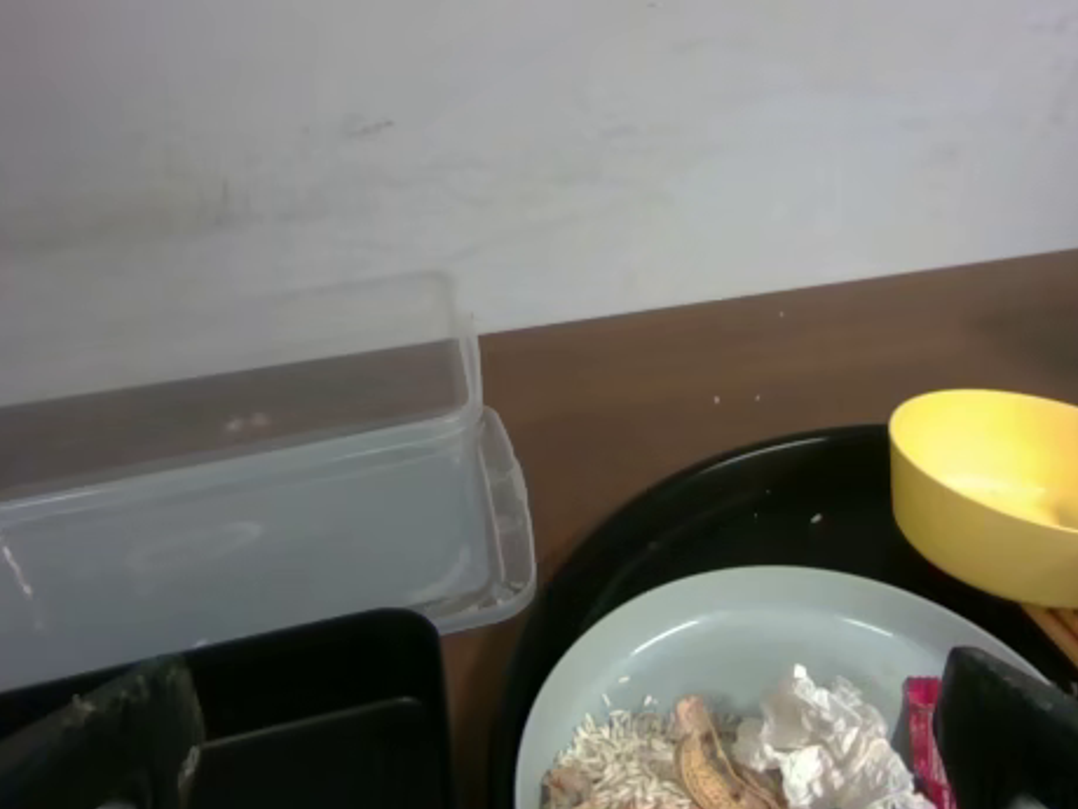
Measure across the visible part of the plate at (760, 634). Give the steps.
True size ≈ 17.4 cm
Opposite edges: (520, 737), (944, 608)
Size in the image = √((944 − 520)² + (737 − 608)²) = 443 px
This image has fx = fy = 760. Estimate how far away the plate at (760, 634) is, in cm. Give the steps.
Depth = focal length × true size ÷ size in the image = 760 × 17.4 ÷ 443 = 29.9 cm
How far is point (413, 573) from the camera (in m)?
0.335
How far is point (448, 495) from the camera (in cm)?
31.1
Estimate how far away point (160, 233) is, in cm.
55.3
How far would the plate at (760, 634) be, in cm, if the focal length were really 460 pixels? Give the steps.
Depth = focal length × true size ÷ size in the image = 460 × 17.4 ÷ 443 = 18.1 cm
